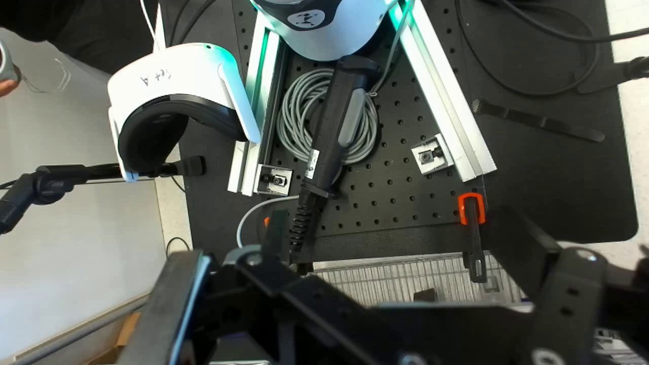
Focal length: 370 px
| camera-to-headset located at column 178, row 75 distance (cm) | 42.6 |
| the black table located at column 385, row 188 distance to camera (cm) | 50.4 |
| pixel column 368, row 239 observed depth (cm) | 52.1 |
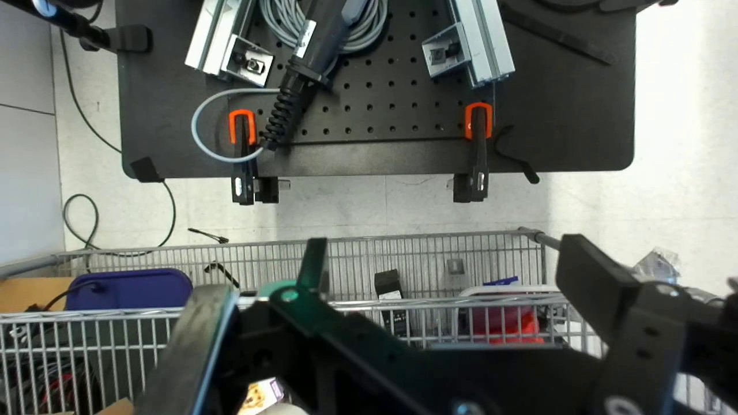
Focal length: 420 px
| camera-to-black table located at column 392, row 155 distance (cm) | 49.4 |
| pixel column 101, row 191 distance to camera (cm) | 137.7 |
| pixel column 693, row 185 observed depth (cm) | 126.3 |
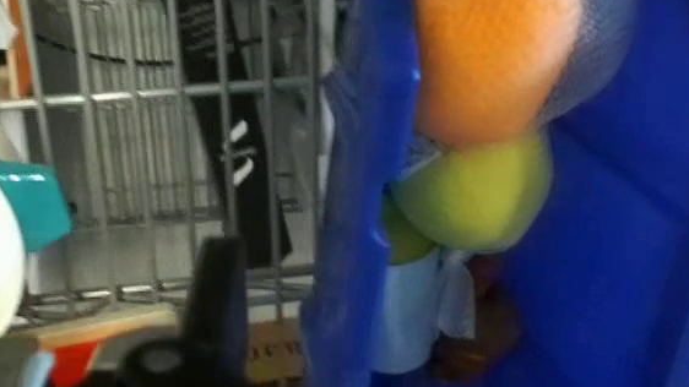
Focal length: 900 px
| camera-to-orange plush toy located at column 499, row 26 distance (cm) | 27.9 |
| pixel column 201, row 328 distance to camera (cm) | 12.5 |
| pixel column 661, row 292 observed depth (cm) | 33.9 |
